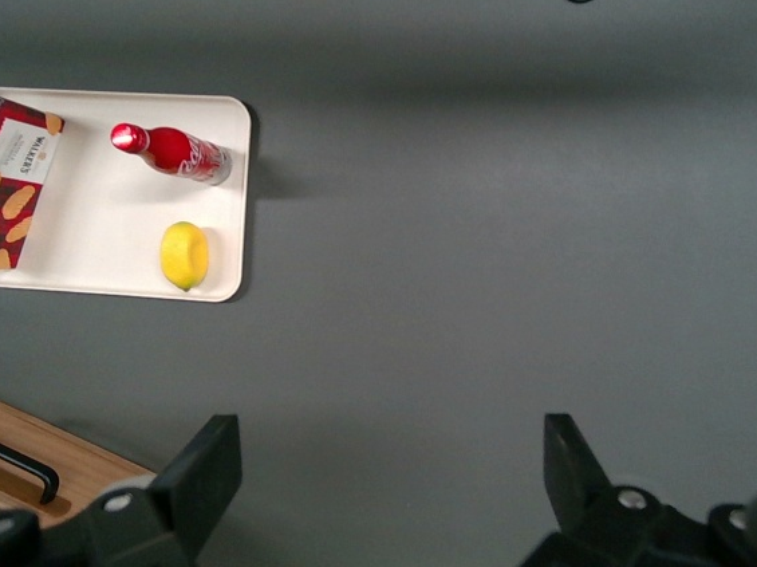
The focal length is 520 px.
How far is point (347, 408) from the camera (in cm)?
66.3
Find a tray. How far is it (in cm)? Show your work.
Pixel: (105, 212)
Edges: (112, 294), (120, 92)
Size in pixels = √((120 − 112)² + (294 − 92)²) = 202 px
True size ≈ 27.0 cm
Distance = focal length × true size ÷ size in pixels = 520 × 27.0 ÷ 202 = 69.5 cm
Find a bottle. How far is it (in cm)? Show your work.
Pixel: (169, 150)
Edges: (165, 171), (176, 129)
Size in pixels = √((176 − 165)² + (171 − 129)²) = 43 px
True size ≈ 4.9 cm
Distance = focal length × true size ÷ size in pixels = 520 × 4.9 ÷ 43 = 59.3 cm
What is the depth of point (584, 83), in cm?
65.2
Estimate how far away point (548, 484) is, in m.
0.131
